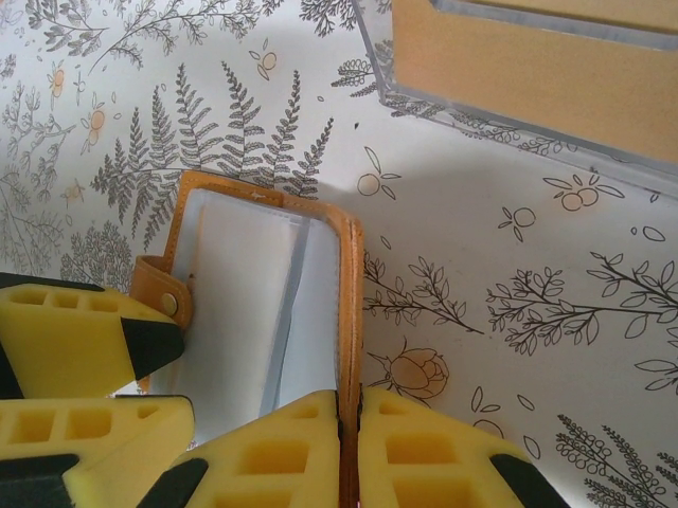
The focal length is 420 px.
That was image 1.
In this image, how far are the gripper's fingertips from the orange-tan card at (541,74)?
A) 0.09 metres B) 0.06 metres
A
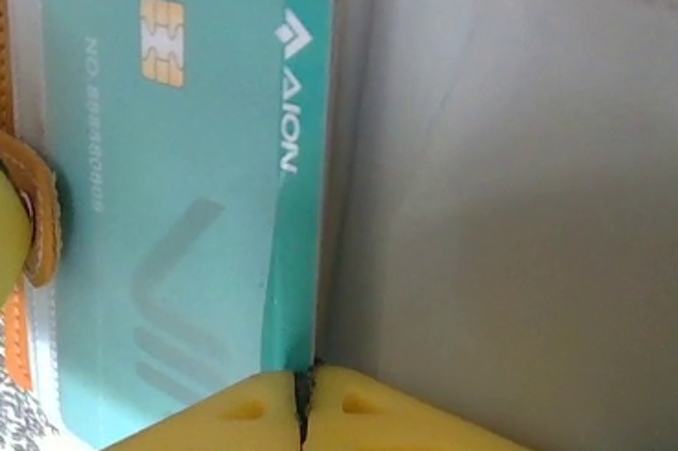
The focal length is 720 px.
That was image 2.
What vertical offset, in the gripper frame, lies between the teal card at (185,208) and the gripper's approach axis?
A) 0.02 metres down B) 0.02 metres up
B
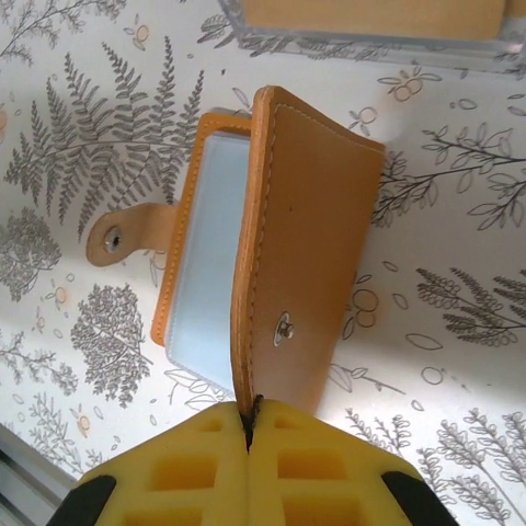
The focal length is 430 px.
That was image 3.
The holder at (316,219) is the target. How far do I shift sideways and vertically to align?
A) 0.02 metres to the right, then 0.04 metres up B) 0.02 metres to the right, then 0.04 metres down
A
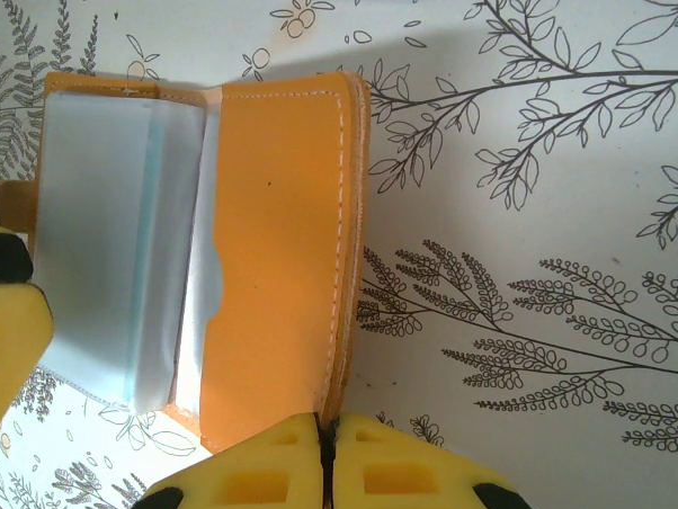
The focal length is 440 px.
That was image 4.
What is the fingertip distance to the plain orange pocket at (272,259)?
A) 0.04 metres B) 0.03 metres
A
